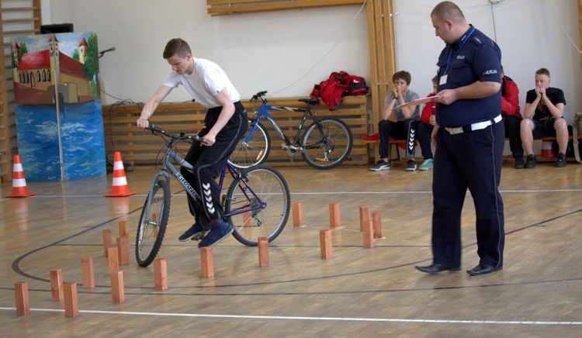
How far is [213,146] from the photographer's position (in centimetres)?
686

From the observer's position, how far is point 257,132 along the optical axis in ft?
44.2

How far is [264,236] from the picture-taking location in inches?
288

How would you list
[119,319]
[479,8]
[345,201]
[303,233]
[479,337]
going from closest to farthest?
[479,337]
[119,319]
[303,233]
[345,201]
[479,8]

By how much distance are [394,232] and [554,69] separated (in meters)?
5.80

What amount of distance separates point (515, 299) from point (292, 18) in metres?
9.14

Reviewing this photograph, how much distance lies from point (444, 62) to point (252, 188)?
2150 mm

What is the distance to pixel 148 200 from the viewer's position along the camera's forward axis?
6734 mm

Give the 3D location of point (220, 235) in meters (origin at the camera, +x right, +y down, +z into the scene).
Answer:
(-0.53, 0.50, 6.93)

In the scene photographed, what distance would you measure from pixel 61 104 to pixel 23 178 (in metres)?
1.90

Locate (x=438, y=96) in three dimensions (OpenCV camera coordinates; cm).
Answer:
(91, -45, 565)

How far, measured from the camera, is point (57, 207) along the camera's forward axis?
10.7 metres

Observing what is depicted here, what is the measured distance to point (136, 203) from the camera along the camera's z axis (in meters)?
10.6

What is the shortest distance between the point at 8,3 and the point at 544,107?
28.3 ft

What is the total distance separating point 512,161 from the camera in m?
12.4

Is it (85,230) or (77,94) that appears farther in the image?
(77,94)

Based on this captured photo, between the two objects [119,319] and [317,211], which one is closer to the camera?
[119,319]

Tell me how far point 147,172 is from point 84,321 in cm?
894

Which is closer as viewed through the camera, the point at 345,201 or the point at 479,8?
the point at 345,201

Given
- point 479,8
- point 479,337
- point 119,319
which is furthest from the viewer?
point 479,8

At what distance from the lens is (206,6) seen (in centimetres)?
1426

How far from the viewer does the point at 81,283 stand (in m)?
6.39

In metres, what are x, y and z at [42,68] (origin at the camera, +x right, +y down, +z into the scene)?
(-3.68, -1.49, 13.52)
